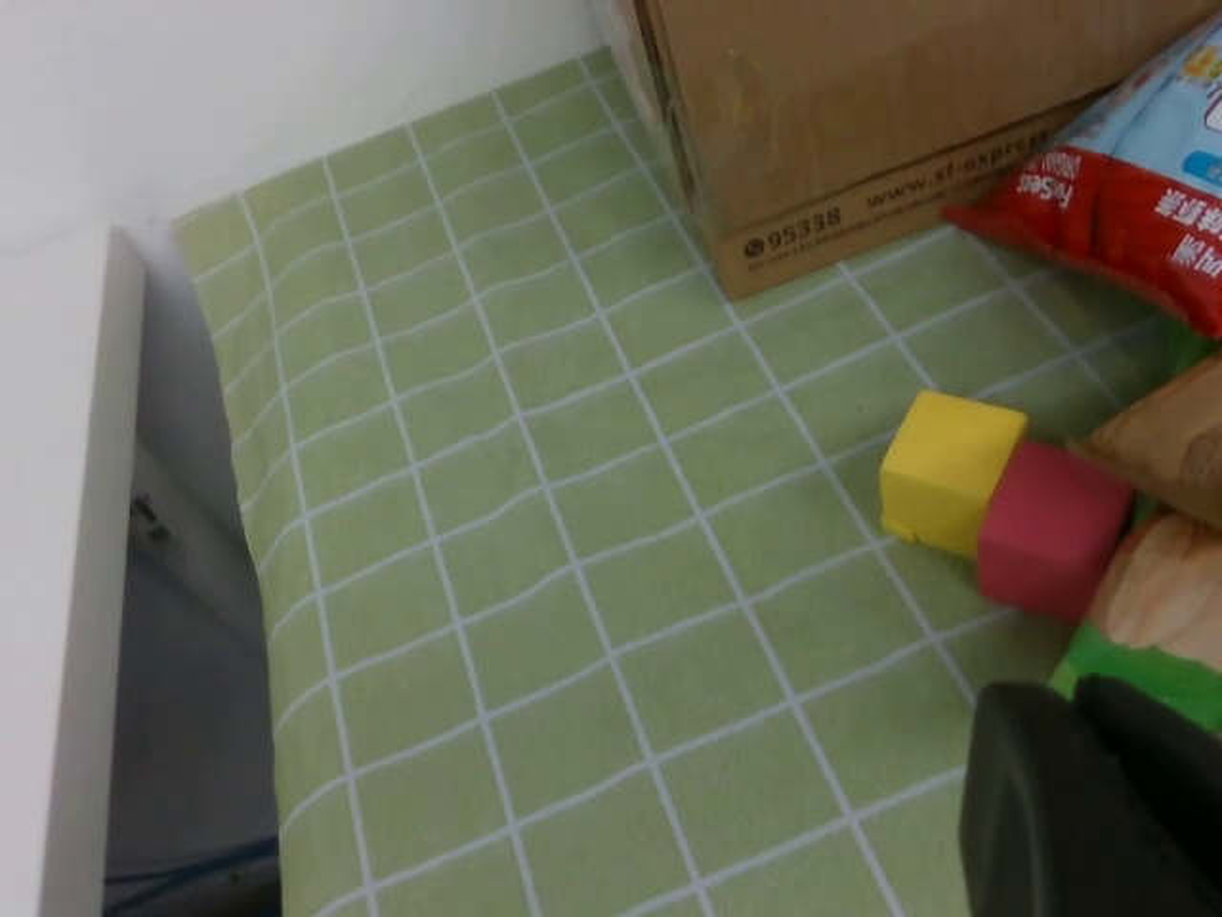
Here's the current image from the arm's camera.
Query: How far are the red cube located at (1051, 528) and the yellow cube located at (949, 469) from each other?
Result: 36 mm.
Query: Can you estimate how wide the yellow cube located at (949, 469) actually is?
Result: 35 mm.
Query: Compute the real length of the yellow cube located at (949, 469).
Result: 50 mm.
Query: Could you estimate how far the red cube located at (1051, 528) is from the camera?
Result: 338 mm.
